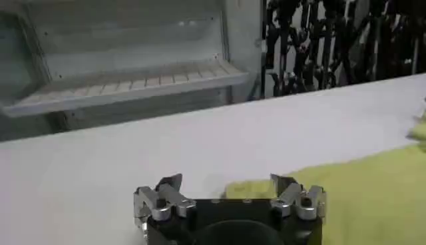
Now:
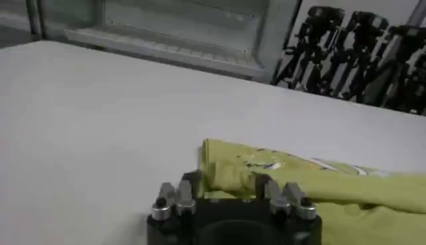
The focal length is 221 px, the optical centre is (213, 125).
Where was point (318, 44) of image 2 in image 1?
[291, 26]
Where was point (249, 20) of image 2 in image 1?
[209, 23]
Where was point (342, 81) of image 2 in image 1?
[326, 55]
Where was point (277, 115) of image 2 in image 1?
[316, 148]
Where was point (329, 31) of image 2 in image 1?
[298, 8]
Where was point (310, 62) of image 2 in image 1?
[292, 47]
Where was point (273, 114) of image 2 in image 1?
[311, 150]
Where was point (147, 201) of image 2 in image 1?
out of view
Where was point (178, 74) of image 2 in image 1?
[159, 130]
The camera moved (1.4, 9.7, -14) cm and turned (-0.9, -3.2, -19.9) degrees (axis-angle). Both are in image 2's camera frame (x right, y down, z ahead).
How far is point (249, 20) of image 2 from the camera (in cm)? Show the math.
In image 1: (209, 23)
Lens distortion: small
With the camera's turn undone = (209, 23) rotated by (0.9, 3.2, 19.9) degrees = (257, 25)
Shift in x = 257 − 249 = 8 px, too small to triangulate
Estimated depth ≈ 126.5 cm
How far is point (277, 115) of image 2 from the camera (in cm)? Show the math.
In image 1: (316, 148)
Lens distortion: small
With the camera's turn undone = (316, 148) rotated by (0.9, 3.2, 19.9) degrees = (317, 182)
Shift in y = 182 − 115 = 67 px
Pixels from centre = 182 − 125 = 57 px
Depth = (focal length × move down − pixels from centre × move ahead) / shift = (221 × 9.7 − 57 × (-14)) / 67 = (2143.7 − (-798)) / 67 = 2941.7 / 67 = 43.9 cm
